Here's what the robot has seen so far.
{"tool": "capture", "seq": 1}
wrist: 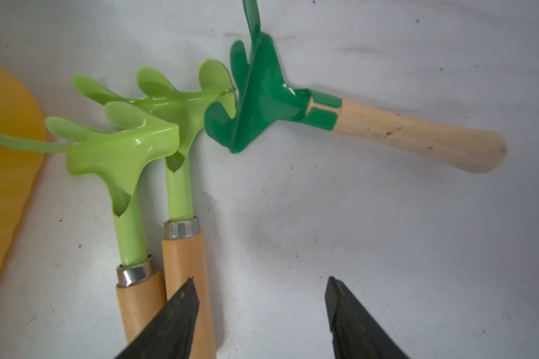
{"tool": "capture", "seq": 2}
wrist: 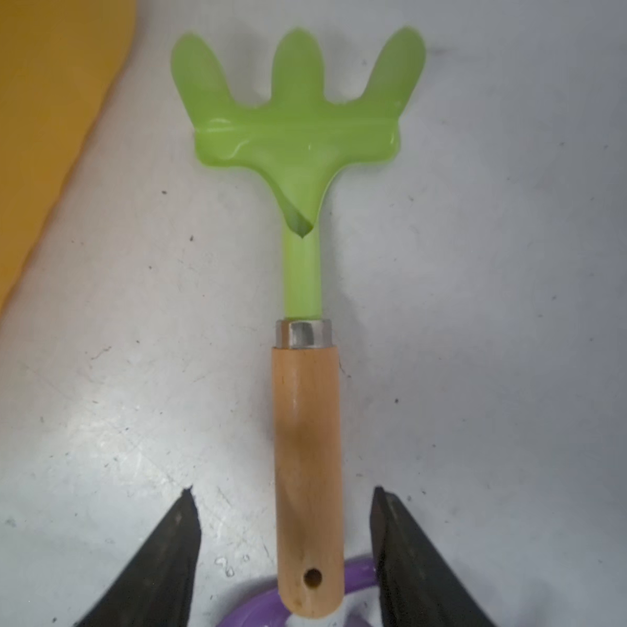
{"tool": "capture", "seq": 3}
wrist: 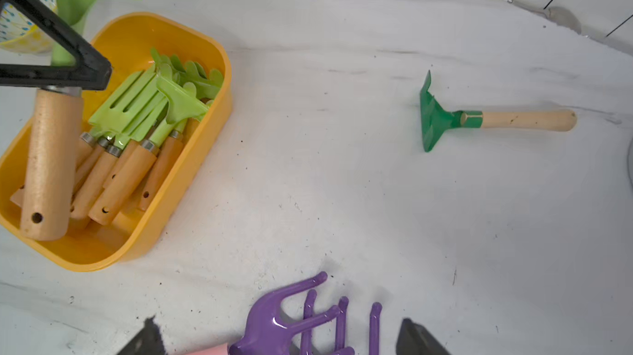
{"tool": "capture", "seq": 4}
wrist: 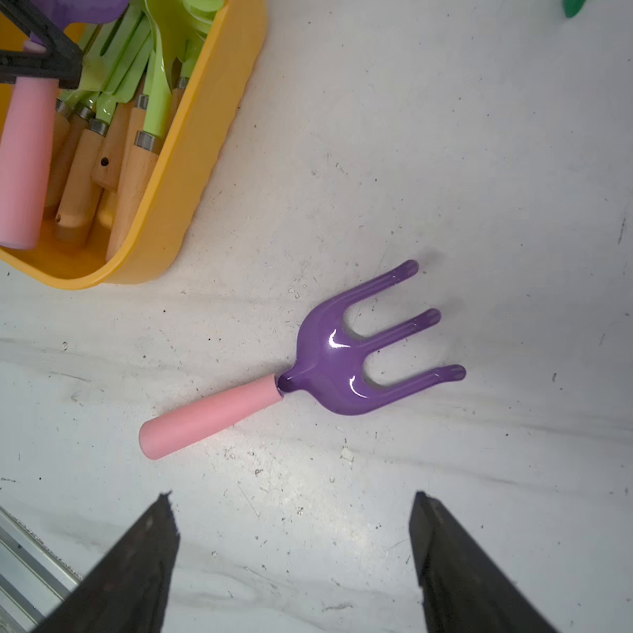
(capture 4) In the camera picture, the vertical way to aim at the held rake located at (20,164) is up.
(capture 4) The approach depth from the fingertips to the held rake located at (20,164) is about 5.9 inches.
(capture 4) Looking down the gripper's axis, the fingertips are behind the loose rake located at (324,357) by 5.1 inches.
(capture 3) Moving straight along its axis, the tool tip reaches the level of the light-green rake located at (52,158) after 4.5 inches.
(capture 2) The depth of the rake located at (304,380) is 4.3 inches.
